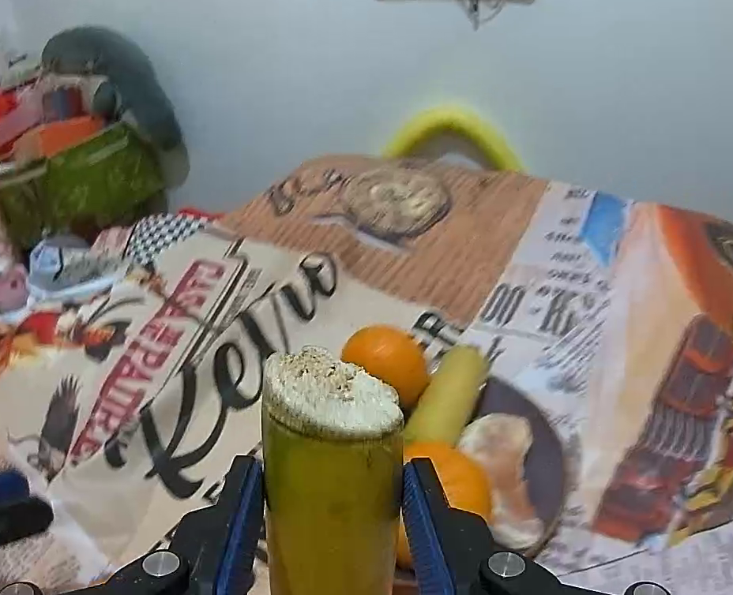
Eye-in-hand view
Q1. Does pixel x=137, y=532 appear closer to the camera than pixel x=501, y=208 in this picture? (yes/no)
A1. Yes

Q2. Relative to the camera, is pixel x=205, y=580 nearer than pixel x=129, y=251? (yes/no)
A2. Yes

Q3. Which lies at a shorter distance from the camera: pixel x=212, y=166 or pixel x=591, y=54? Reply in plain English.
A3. That's pixel x=591, y=54.

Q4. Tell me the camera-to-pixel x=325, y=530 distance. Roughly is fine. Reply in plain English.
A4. 4 inches, roughly.

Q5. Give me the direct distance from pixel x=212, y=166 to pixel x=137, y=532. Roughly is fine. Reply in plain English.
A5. It's about 58 inches.

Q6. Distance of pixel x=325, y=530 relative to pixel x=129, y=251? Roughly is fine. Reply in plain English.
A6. Just about 38 inches.

